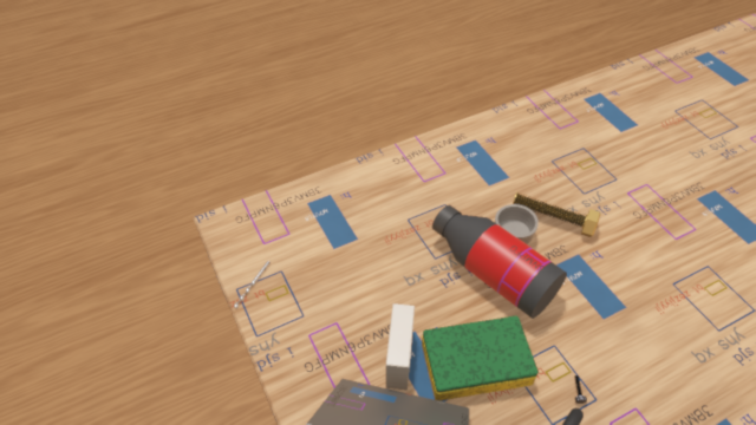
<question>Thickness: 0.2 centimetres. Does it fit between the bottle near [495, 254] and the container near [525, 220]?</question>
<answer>Yes.</answer>
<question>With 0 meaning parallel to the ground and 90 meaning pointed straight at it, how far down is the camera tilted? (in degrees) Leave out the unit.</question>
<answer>50</answer>
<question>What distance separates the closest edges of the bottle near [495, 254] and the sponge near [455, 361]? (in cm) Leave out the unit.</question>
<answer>1.0</answer>
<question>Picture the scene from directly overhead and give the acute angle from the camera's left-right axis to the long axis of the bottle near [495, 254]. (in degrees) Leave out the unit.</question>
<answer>45</answer>
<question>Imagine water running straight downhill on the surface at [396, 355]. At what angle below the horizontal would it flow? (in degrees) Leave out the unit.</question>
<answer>0</answer>
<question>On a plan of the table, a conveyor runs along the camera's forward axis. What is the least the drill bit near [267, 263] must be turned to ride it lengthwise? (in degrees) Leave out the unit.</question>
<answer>27</answer>
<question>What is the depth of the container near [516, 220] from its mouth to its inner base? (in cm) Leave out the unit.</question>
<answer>1.9</answer>
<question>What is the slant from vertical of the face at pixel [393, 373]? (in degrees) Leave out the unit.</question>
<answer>0</answer>
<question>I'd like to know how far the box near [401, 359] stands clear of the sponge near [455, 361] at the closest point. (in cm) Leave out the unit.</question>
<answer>0.9</answer>
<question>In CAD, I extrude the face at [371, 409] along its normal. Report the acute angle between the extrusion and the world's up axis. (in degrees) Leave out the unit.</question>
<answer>49</answer>
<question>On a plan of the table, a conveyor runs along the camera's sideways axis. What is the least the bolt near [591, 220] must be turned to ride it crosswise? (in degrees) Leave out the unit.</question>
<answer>65</answer>
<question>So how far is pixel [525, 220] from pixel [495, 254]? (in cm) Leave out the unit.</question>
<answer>9.3</answer>
